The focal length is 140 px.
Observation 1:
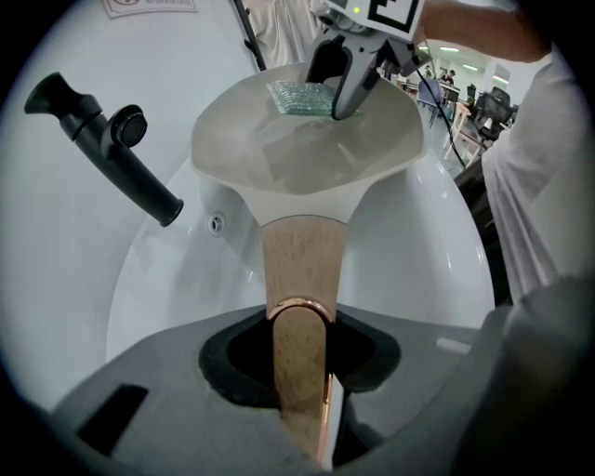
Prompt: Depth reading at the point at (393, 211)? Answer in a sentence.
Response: Its depth is about 140 millimeters.

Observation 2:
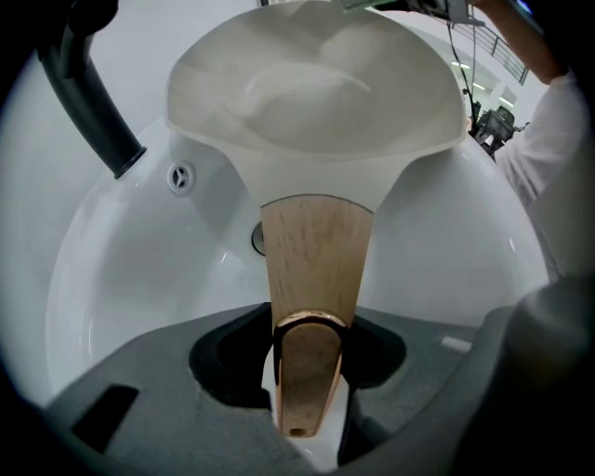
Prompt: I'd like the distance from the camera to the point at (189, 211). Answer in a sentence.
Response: The depth is 116 millimeters.

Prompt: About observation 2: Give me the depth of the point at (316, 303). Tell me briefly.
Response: Looks like 61 millimeters.

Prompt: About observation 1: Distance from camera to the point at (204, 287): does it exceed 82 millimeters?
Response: Yes.

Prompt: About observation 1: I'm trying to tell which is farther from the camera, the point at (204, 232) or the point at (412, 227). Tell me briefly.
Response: Looks like the point at (204, 232).

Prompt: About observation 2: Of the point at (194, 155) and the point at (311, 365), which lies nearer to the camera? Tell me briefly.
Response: The point at (311, 365), by the look of it.

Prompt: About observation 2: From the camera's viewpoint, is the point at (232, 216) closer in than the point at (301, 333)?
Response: No.

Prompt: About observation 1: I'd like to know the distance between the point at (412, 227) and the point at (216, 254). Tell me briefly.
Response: Around 237 millimeters.

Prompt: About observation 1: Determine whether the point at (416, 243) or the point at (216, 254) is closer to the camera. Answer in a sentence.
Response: Pretty sure it's the point at (416, 243).

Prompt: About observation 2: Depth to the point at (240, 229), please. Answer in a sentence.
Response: The camera is 176 millimeters from the point at (240, 229).

